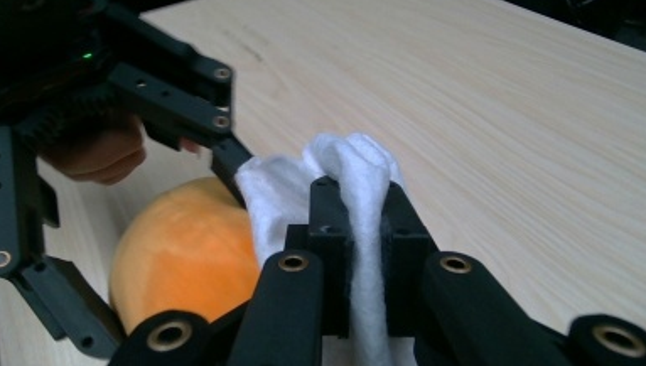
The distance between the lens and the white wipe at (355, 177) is 91 millimeters.
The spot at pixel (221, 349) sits 61 millimeters from the camera.
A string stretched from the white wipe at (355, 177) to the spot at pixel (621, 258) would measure 228 millimeters.
